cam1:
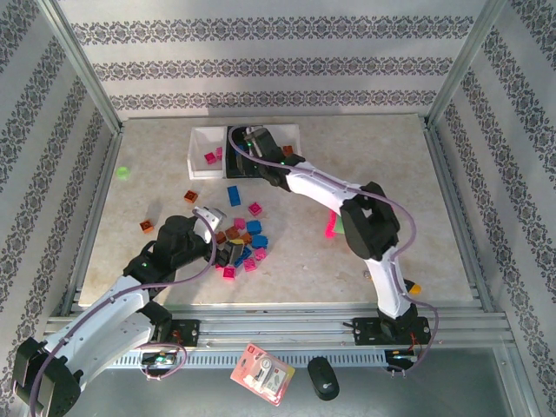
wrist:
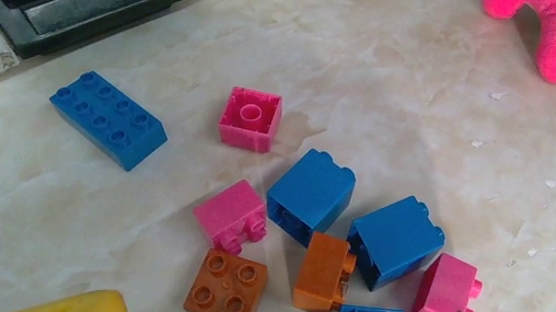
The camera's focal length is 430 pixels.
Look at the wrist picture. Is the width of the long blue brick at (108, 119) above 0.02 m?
Yes.
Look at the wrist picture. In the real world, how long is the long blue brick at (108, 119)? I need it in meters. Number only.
0.066
